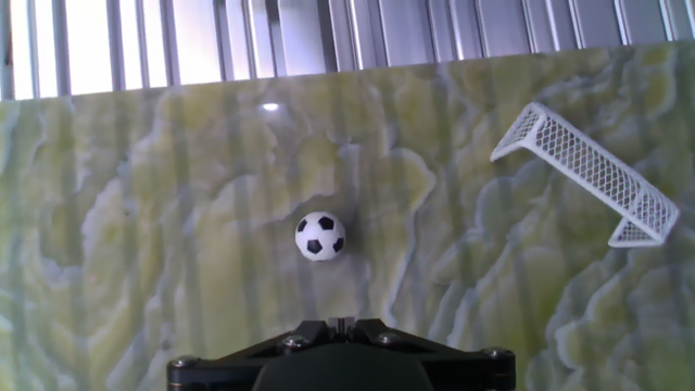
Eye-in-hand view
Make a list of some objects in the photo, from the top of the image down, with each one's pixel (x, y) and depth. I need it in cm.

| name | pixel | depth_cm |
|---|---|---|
| white toy soccer goal | [648, 216] | 31.7 |
| black and white ball | [319, 236] | 32.8 |

